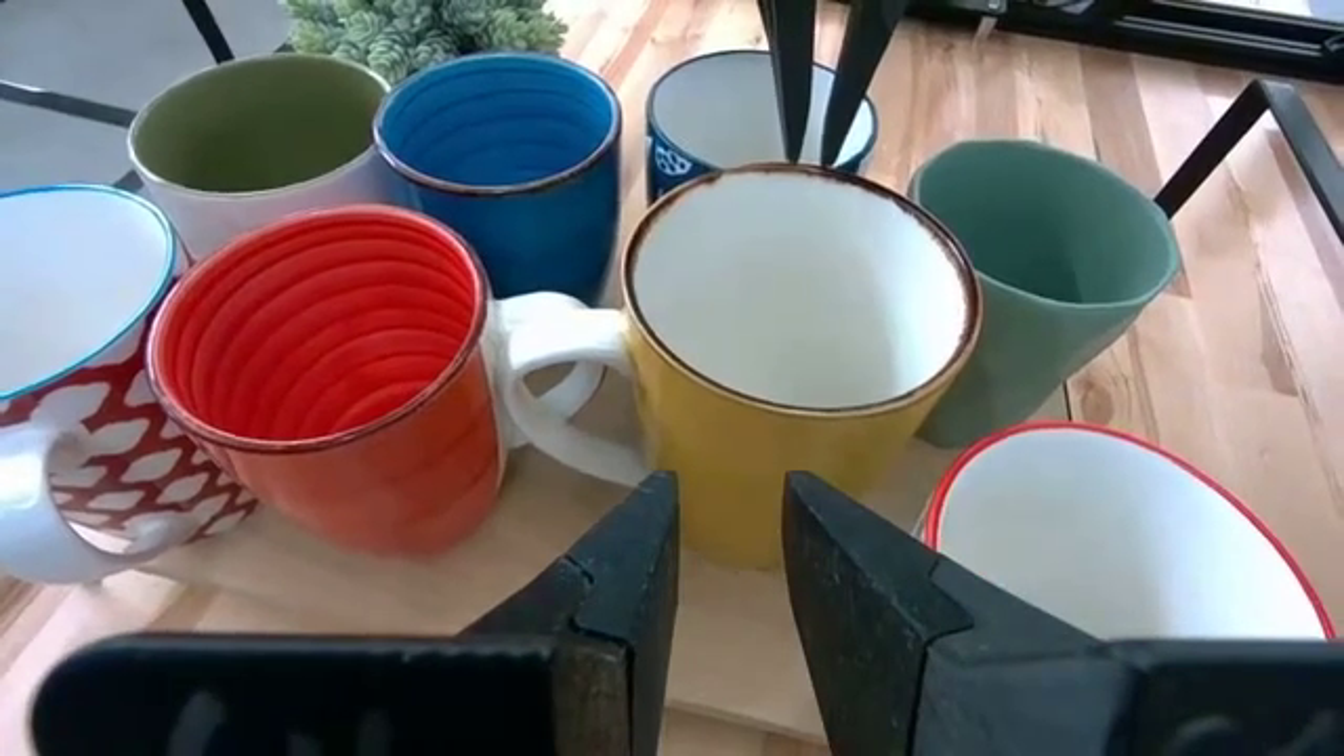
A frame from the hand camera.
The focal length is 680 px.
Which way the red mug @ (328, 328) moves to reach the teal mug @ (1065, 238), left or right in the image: right.
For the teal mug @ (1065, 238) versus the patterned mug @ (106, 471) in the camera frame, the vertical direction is up.
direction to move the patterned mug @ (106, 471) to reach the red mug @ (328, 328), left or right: right
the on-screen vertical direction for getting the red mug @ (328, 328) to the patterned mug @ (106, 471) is down
